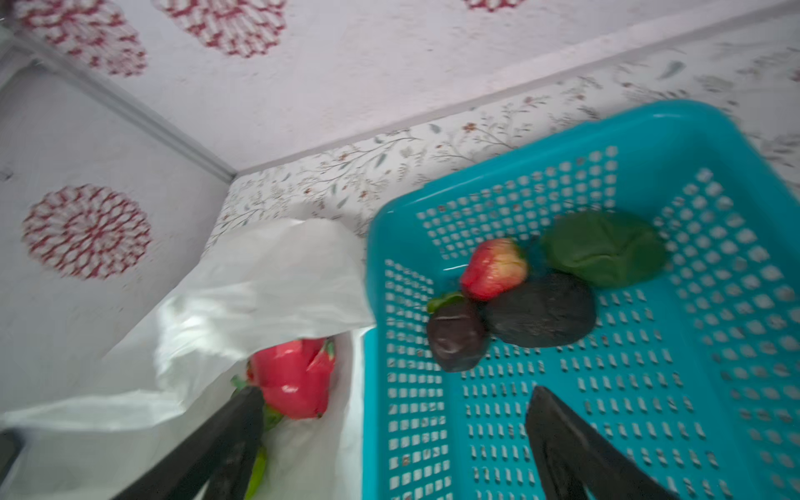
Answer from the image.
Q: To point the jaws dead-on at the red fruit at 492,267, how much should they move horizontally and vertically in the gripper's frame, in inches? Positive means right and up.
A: (3.6, -1.9)
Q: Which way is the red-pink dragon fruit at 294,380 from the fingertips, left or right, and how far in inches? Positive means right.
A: -4.1
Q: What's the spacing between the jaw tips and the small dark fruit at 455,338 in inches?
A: 6.3
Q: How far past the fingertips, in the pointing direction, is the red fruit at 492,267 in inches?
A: 6.3
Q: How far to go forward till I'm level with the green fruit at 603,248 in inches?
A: 5.0
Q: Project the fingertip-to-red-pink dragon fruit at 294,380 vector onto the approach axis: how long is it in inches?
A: 5.5
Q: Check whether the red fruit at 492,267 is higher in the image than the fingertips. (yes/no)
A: Yes.
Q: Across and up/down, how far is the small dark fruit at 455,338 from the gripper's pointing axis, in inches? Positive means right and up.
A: (2.1, -3.6)
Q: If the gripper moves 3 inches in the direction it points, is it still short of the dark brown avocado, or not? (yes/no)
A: Yes.
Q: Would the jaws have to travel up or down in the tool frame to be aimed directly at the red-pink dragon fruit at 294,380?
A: down
